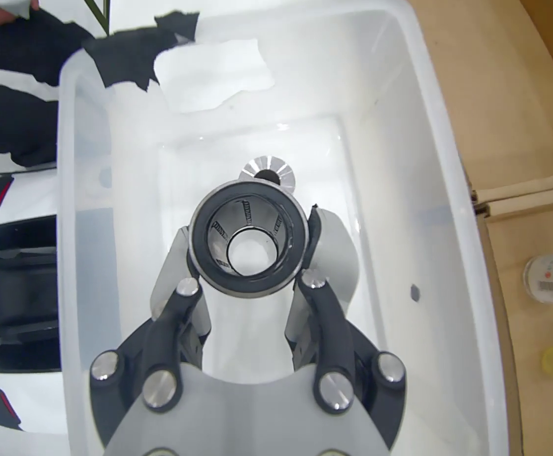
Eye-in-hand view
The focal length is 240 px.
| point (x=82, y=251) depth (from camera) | 110 mm |
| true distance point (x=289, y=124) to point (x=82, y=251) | 183 mm |
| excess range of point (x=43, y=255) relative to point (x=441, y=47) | 258 mm |
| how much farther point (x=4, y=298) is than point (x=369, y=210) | 209 mm |
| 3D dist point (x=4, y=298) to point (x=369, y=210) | 685 mm |
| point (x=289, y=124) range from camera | 213 mm |
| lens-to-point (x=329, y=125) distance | 212 mm |
